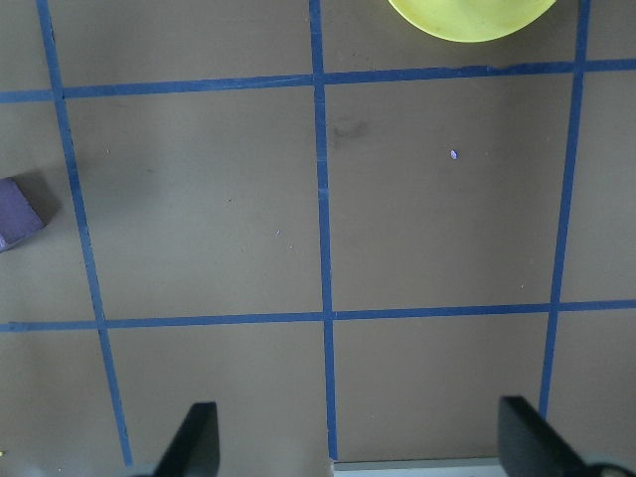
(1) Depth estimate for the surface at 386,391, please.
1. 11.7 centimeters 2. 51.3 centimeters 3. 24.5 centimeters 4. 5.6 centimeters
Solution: 2. 51.3 centimeters
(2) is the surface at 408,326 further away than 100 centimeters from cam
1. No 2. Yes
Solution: 1. No
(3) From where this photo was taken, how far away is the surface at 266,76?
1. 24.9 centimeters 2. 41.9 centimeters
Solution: 2. 41.9 centimeters
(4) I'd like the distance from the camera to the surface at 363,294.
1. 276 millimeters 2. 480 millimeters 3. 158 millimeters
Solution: 2. 480 millimeters
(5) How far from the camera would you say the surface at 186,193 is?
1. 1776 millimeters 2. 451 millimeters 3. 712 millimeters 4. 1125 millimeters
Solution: 2. 451 millimeters
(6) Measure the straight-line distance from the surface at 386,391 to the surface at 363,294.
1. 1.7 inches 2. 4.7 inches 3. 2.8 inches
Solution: 2. 4.7 inches
